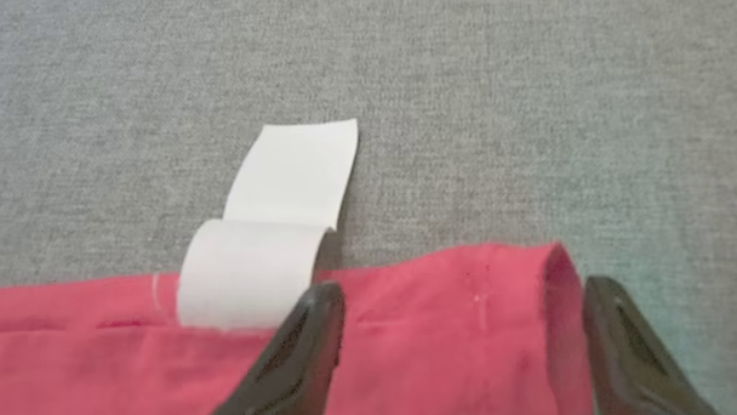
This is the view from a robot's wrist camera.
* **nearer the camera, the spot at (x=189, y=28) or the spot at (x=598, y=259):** spot at (x=598, y=259)
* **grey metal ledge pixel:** no grey metal ledge visible
